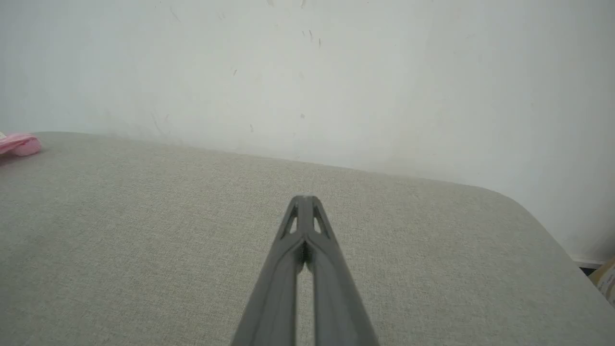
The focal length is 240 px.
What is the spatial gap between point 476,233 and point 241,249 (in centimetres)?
31.4

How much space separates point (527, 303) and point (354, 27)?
47.3 cm

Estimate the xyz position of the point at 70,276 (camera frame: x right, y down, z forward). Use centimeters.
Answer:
(-22.5, 10.0, 21.7)

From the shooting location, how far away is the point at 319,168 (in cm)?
43.8

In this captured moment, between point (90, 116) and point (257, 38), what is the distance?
1.787 feet

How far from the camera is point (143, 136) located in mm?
652

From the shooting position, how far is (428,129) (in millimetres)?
520

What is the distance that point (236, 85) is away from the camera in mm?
531

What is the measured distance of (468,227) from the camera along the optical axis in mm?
333

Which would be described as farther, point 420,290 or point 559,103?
point 559,103

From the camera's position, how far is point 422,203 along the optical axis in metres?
0.373

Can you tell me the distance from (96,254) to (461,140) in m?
0.648

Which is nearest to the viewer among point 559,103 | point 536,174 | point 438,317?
point 438,317

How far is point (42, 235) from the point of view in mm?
251

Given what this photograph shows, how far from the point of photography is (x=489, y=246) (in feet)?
1.005

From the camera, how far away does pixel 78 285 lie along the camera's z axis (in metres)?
0.211

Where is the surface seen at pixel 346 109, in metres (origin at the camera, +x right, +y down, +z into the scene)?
(0.089, -0.138, 0.524)

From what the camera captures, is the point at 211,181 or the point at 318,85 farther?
the point at 318,85

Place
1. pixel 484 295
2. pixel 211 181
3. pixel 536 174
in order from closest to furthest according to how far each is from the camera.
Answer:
1. pixel 484 295
2. pixel 211 181
3. pixel 536 174

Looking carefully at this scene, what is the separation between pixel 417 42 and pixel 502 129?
268 mm

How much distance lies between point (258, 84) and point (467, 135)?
47.3 cm

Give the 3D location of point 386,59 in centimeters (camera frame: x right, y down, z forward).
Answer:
(15.5, -21.7, 45.5)

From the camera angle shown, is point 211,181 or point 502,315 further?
point 211,181
